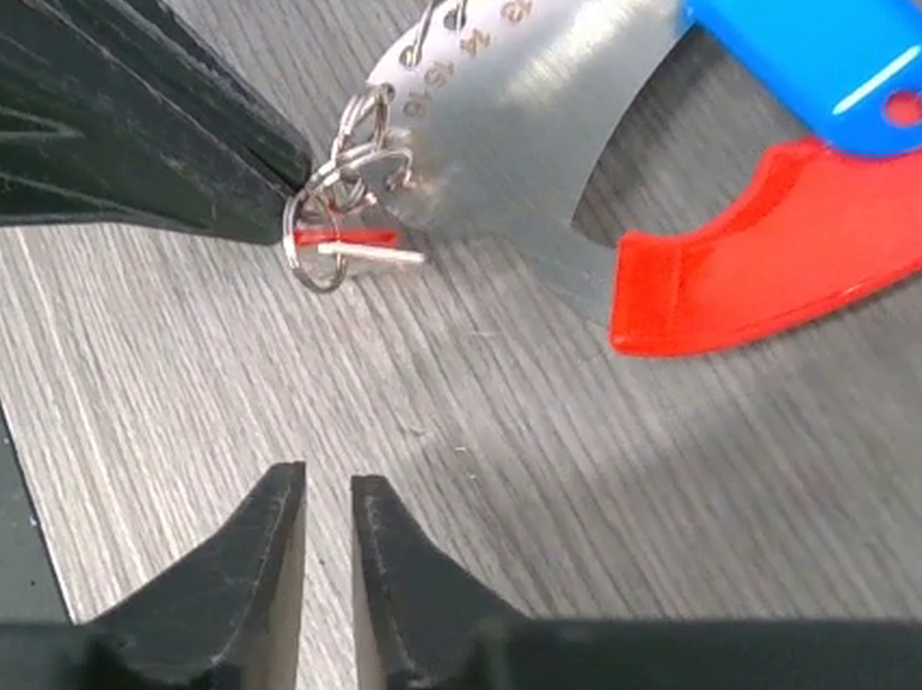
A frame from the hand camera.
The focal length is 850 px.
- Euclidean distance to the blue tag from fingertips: 10.8 centimeters
